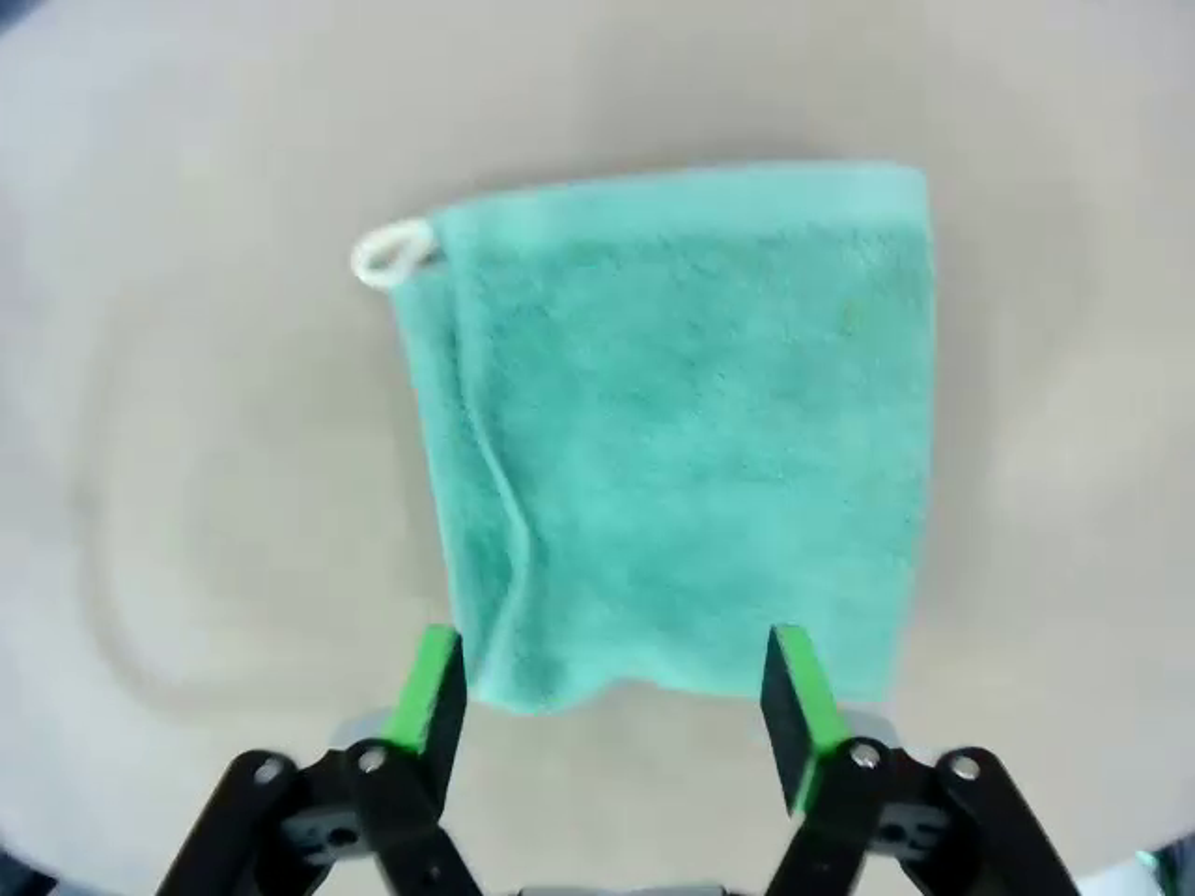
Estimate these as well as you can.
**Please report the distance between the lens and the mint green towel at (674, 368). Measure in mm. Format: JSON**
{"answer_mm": 207}

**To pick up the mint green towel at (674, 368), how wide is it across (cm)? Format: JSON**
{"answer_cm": 16.7}

